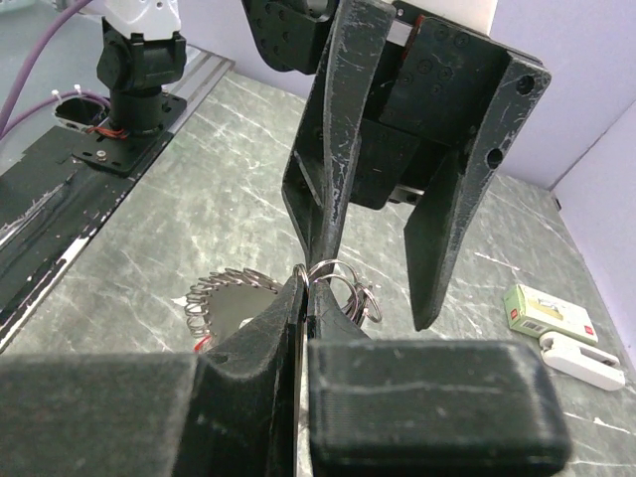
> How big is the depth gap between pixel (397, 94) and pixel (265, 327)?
8.6 cm
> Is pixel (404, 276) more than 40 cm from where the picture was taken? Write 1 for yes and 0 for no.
1
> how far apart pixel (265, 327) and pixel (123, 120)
50.6 cm
